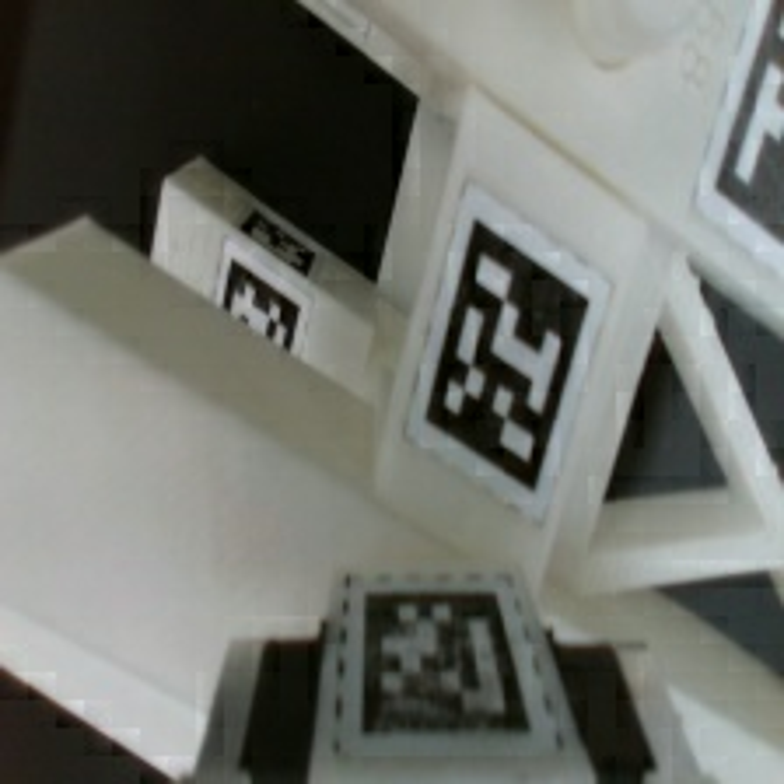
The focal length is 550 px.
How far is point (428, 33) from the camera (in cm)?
7.9
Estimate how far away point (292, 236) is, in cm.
17.4
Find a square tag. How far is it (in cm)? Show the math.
Pixel: (516, 320)
Edge pixels: (432, 331), (583, 374)
Span in the image = √((583 − 432)² + (374 − 331)²) = 157 px
Real span ≈ 2.5 cm
Distance = focal length × real span ÷ span in the image = 550 × 2.5 ÷ 157 = 8.8 cm
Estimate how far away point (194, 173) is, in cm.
16.2
